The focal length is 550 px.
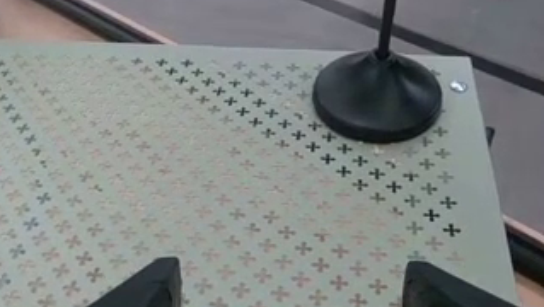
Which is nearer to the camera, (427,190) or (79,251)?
(79,251)

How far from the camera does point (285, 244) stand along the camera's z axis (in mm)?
243

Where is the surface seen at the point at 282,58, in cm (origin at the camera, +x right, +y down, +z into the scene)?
(0.6, -5.6, 33.9)

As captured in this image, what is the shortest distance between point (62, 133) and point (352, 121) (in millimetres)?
155

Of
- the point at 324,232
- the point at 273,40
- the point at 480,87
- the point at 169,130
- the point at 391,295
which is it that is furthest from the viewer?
the point at 273,40

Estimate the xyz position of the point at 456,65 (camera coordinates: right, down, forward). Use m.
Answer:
(0.105, -0.050, 0.327)

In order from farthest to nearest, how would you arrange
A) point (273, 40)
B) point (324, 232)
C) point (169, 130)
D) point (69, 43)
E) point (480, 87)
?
point (273, 40) → point (480, 87) → point (69, 43) → point (169, 130) → point (324, 232)

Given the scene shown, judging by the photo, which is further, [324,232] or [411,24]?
[411,24]

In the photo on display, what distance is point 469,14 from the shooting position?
2.25 metres

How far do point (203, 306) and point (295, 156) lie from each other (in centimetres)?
9.5

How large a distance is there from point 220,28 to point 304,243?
2.08 meters

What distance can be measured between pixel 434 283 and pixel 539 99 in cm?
196.2

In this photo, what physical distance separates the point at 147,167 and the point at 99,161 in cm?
2.6

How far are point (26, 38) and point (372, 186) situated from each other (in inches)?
20.67

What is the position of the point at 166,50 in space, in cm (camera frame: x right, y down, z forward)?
(-6.7, -6.4, 34.9)

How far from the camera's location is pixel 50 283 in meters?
0.23

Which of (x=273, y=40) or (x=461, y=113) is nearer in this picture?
(x=461, y=113)

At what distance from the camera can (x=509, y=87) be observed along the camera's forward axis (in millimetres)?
1910

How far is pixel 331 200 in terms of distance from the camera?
0.26 metres

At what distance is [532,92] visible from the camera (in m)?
1.88

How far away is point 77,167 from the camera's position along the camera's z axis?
0.911 ft

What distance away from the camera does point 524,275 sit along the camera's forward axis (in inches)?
15.93

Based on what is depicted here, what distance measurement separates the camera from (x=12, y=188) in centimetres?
26.8
